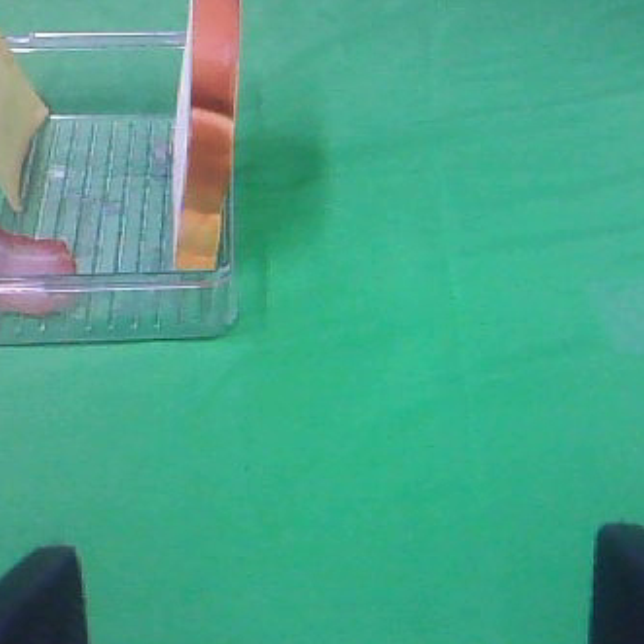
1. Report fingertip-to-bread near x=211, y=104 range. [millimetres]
327
